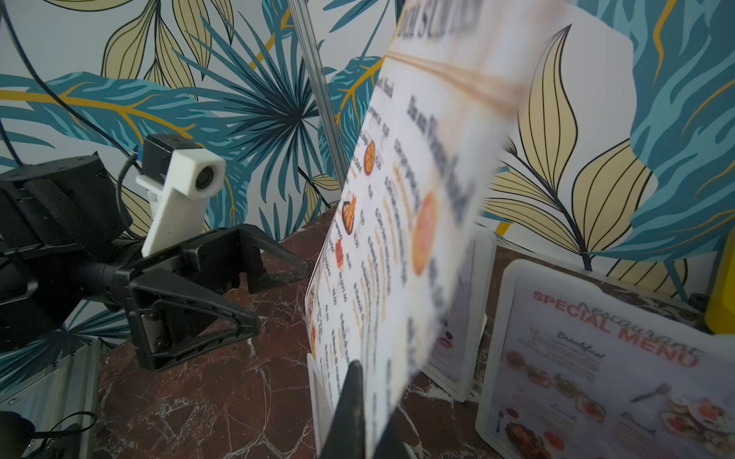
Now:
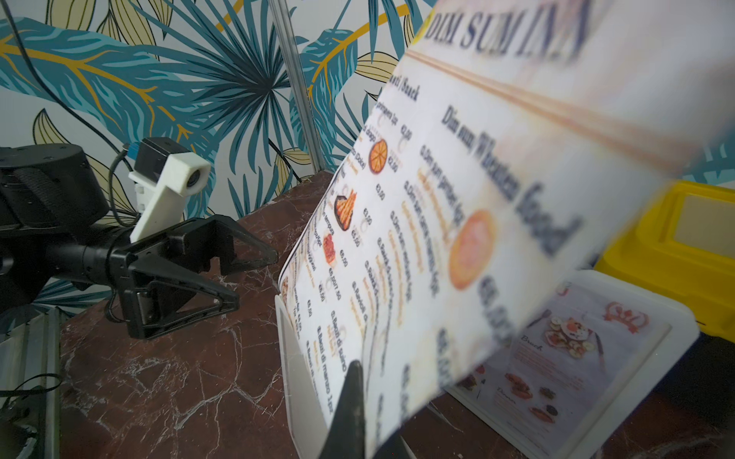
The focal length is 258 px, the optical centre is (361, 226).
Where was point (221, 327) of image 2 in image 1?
[251, 366]
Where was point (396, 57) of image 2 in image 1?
hidden
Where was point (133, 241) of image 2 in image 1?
moved
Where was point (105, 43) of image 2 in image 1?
[150, 89]
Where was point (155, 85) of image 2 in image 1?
[193, 123]
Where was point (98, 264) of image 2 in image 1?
moved
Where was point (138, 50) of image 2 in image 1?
[179, 92]
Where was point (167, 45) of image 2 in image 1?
[205, 85]
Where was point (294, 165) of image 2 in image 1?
[323, 191]
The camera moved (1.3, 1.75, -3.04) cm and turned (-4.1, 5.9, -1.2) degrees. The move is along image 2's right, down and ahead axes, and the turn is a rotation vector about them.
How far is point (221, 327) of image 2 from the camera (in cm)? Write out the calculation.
In image 1: (251, 366)
Lens distortion: small, but non-square pixels can throw off triangulation
Estimated depth ≈ 46.7 cm
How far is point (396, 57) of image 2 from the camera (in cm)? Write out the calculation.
In image 1: hidden, so can't triangulate
Estimated depth ≈ 54.4 cm
